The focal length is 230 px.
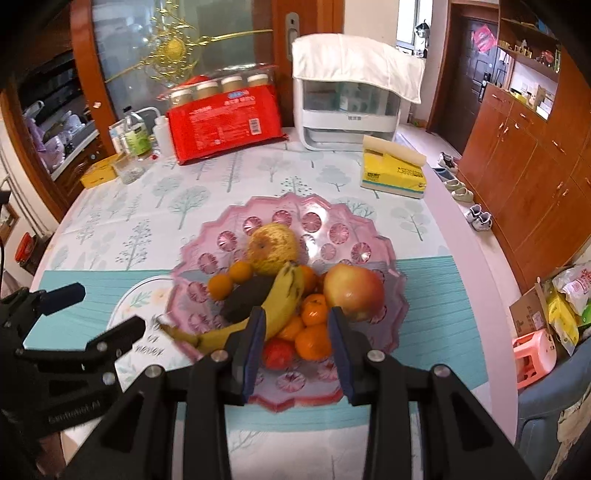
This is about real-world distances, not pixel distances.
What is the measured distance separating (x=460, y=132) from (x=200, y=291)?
315.1 cm

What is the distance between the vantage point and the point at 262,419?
21.0 centimetres

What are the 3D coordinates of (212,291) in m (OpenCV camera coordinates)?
(-0.103, 0.046, 0.261)

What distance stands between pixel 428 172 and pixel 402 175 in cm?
17.3

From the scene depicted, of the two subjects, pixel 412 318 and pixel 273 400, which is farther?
pixel 412 318

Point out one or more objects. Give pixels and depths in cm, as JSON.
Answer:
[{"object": "pink bowl", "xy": [388, 259], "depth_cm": 26.1}, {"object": "banana", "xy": [273, 307], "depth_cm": 21.2}]

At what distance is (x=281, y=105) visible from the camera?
562 millimetres

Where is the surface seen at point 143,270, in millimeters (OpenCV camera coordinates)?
(-270, 30, 331)

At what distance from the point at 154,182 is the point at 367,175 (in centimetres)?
51.9

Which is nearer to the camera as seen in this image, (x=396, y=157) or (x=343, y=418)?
(x=343, y=418)

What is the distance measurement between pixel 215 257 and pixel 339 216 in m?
0.18

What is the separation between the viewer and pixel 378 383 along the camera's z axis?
65 mm

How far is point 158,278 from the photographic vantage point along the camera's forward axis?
32.3cm

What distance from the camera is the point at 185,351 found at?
0.637 ft

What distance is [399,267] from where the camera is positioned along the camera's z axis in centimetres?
32.8

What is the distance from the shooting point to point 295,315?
0.25 metres

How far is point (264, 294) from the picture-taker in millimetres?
247

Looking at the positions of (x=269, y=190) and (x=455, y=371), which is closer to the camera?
(x=455, y=371)
